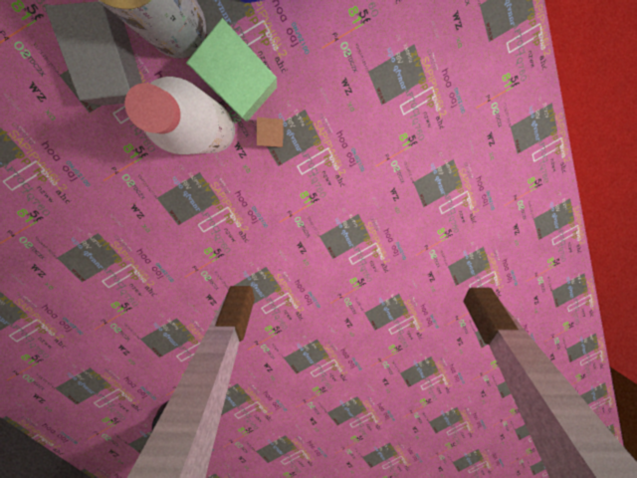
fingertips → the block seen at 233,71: 28.5 cm
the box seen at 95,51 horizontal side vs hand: left
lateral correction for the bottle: left
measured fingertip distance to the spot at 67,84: 41.0 cm
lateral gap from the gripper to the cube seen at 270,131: left by 7.6 cm
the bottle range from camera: 20.2 cm
